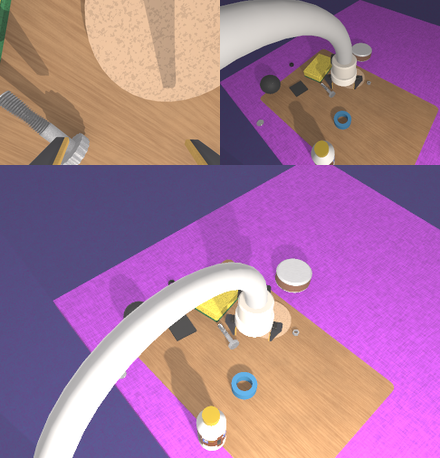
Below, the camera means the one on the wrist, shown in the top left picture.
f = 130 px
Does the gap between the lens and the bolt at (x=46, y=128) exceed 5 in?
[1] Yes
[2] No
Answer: 2
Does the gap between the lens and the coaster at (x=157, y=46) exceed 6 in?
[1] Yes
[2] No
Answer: 2
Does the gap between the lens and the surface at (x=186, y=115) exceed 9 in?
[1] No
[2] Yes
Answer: 1
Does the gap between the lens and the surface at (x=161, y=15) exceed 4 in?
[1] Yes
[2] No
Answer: 2
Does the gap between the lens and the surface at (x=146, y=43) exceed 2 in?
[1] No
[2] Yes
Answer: 2
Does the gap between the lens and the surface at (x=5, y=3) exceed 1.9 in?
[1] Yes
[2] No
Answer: 1
